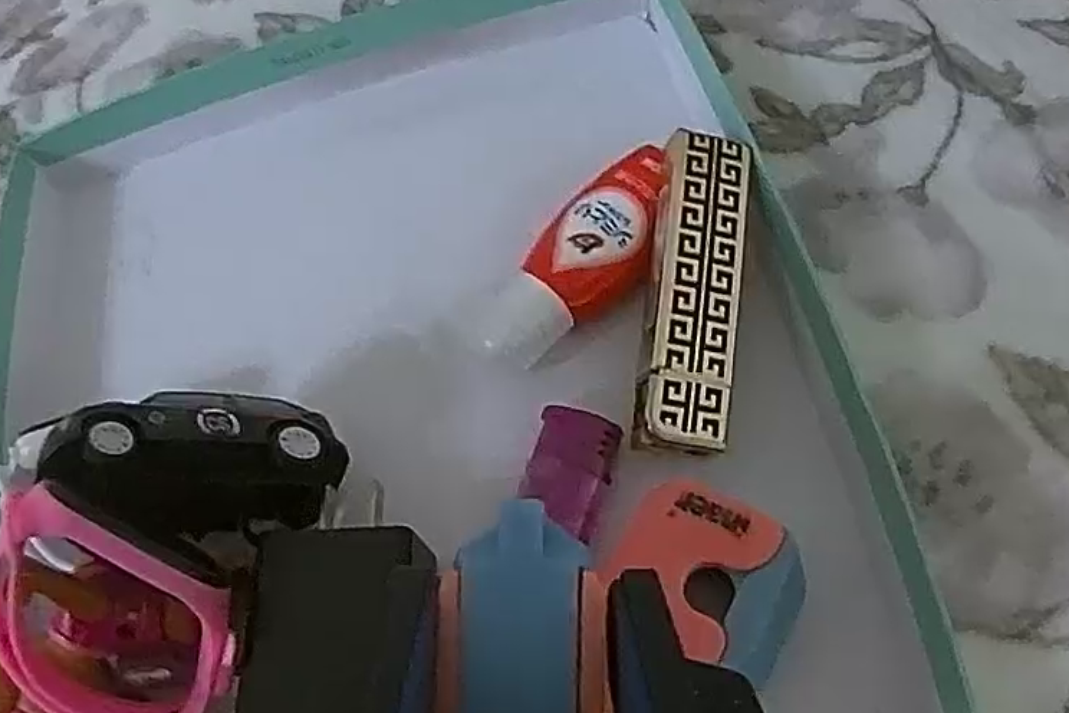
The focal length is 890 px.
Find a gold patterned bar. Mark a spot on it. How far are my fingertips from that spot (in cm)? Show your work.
Where the fingertips would meet: at (521, 604), depth ~ 12.9 cm
Gold patterned bar: at (694, 298), depth ~ 20.9 cm
Ahead = object depth - fingertip depth = 20.9 - 12.9 = 8.0 cm
Right of the fingertips ~ 4.2 cm
Down from the fingertips ~ -5.1 cm
Straight-line distance = sqrt(ahead**2 + right**2 + down**2) = sqrt(8.0**2 + 4.2**2 + (-5.1)**2) = 10.4 cm
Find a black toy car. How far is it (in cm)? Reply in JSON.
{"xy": [199, 449], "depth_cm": 18.7}
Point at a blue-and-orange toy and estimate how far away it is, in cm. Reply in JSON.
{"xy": [522, 643], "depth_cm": 11.2}
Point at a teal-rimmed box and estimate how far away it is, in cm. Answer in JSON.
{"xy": [5, 269], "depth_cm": 25.8}
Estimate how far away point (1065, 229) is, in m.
0.229
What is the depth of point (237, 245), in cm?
27.1
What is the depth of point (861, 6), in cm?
28.2
